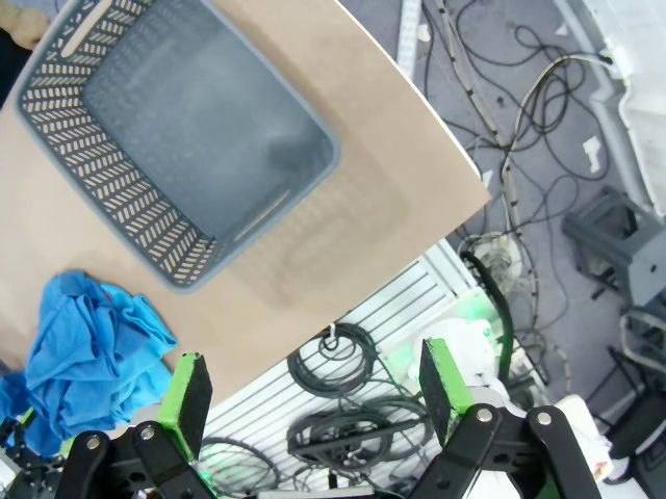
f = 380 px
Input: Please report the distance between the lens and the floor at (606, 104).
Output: About 1162mm from the camera.
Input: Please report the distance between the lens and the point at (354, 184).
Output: About 444mm from the camera.
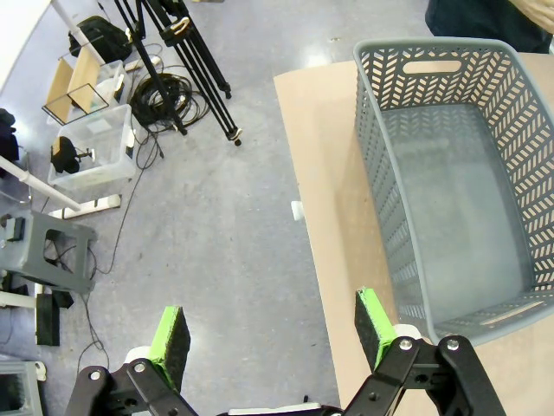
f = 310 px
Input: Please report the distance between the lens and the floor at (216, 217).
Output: About 1342mm from the camera.
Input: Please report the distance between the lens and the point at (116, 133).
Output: About 1561mm from the camera.
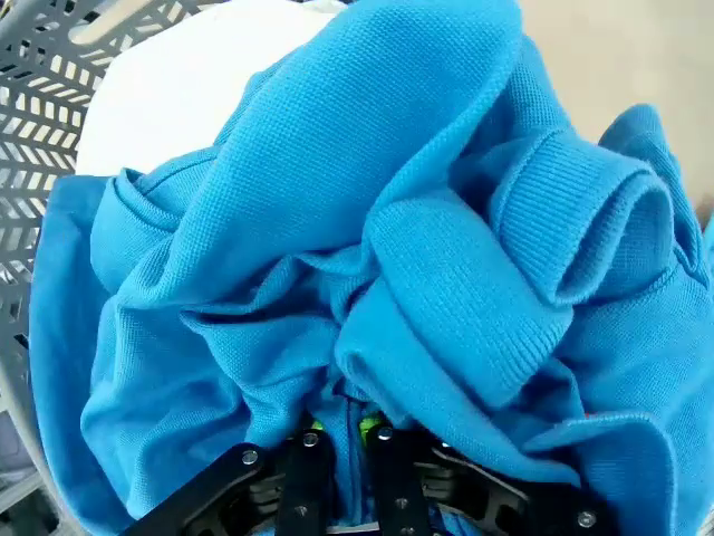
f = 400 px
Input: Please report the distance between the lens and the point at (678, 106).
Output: About 196mm from the camera.
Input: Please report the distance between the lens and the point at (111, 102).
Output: About 174mm from the camera.
